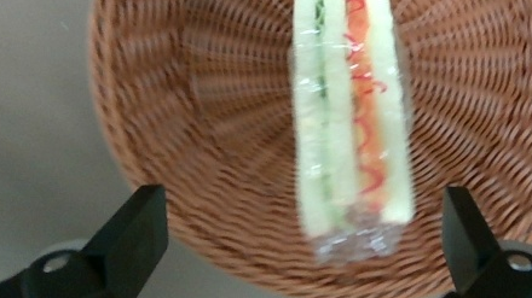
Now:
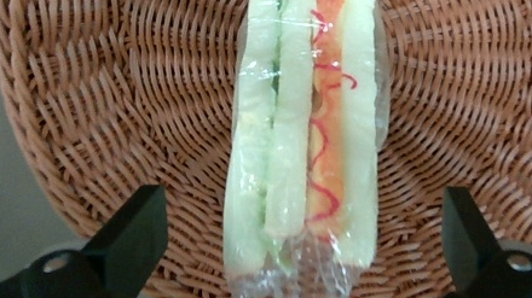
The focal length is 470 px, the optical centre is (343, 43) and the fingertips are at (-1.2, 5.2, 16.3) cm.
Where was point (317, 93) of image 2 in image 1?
[357, 98]
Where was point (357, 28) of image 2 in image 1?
[381, 45]
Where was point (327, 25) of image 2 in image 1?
[358, 45]
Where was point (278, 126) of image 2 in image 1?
[331, 125]
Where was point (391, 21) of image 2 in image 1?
[405, 32]
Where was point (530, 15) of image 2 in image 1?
[518, 16]
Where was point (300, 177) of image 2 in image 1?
[353, 162]
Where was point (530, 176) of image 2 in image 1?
[530, 148]
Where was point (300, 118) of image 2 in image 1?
[347, 118]
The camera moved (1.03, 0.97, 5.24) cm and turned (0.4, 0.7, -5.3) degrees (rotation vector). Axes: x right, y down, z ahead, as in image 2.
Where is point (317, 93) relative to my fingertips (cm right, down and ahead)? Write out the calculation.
Same point in image 1: (357, 98)
Lens distortion: small
With the camera's turn undone = (357, 98) rotated by (-0.4, -0.7, 5.3) degrees = (346, 102)
Parallax in x = 346 − 317 = 29 px
Pixels from centre = 346 − 343 = 3 px
Depth = (focal length × move right − pixels from centre × move ahead) ÷ parallax = (470 × 1.03 − 3 × 5.24) ÷ 29 = (484.1 − 15.72) ÷ 29 = 468.38 ÷ 29 = 16.2 cm
Right of the camera = (x − centre x) × depth ÷ focal length = (317 − 343) × 16.2 ÷ 470 = -0.9 cm
Down from the camera = (y − centre y) × depth ÷ focal length = (93 − 43) × 16.2 ÷ 470 = 1.7 cm
Offset = (right, down, depth) − fingertips = (-0.9, 1.7, 16.2) − (-1.2, 5.2, 16.3) = (0.3, -3.5, -0.1) cm
Between the fingers? no
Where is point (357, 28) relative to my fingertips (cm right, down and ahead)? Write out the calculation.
Same point in image 1: (381, 45)
Lens distortion: small
With the camera's turn undone = (381, 45) rotated by (-0.4, -0.7, 5.3) degrees = (375, 52)
Parallax in y = 52 − 28 = 24 px
Pixels from centre = 52 − 43 = 9 px
Depth = (focal length × move down − pixels from centre × move ahead) ÷ parallax = (470 × 0.97 − 9 × 5.24) ÷ 24 = (455.9 − 47.16) ÷ 24 = 408.74 ÷ 24 = 17.0 cm
Right of the camera = (x − centre x) × depth ÷ focal length = (357 − 343) × 17.0 ÷ 470 = 0.5 cm
Down from the camera = (y − centre y) × depth ÷ focal length = (28 − 43) × 17.0 ÷ 470 = -0.5 cm
Offset = (right, down, depth) − fingertips = (0.5, -0.5, 17.0) − (-1.2, 5.2, 16.3) = (1.7, -5.7, 0.7) cm
Between the fingers? no
